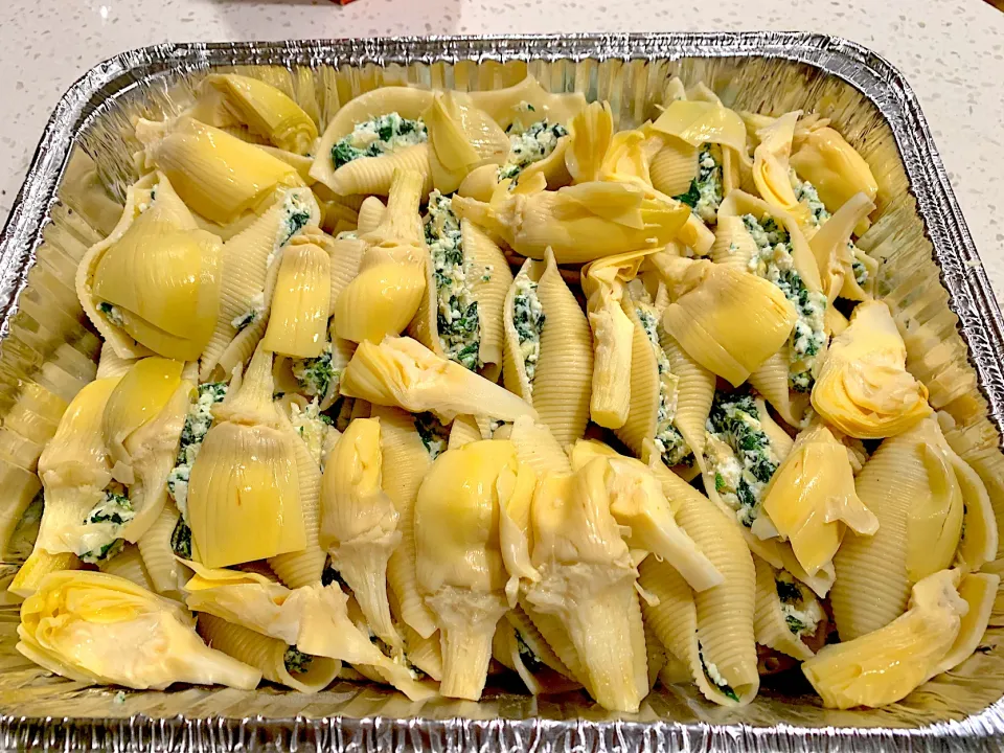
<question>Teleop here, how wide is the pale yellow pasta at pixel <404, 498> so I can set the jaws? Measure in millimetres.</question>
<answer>Approx. 34 millimeters</answer>
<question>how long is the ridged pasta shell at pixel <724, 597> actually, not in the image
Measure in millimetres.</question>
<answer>Approx. 73 millimeters</answer>
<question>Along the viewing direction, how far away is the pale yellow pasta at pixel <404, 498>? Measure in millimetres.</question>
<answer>Approx. 266 millimeters</answer>
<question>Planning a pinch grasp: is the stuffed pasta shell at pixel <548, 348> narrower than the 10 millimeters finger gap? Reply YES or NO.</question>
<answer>NO</answer>
